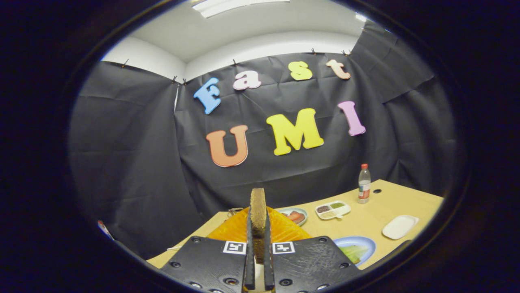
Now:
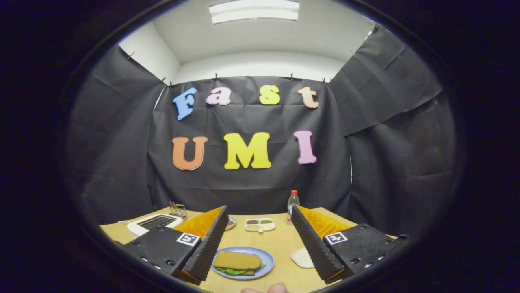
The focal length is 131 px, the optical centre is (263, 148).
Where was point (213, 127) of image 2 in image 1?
[250, 113]
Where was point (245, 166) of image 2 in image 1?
[297, 147]
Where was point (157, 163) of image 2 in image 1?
[195, 165]
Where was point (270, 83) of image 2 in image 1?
[296, 59]
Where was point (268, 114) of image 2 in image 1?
[306, 89]
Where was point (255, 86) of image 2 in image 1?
[281, 64]
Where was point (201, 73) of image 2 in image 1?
[214, 65]
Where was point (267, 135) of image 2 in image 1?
[312, 110]
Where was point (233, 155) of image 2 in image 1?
[282, 138]
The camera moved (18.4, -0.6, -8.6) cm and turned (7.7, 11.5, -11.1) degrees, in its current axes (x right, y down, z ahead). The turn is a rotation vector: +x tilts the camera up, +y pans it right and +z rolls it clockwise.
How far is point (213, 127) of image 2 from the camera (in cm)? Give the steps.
Same point in image 1: (250, 113)
Lens distortion: too large to triangulate
Estimated depth: about 99.9 cm
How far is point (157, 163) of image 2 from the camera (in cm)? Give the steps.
Same point in image 1: (195, 165)
Lens distortion: too large to triangulate
Estimated depth: about 78.5 cm
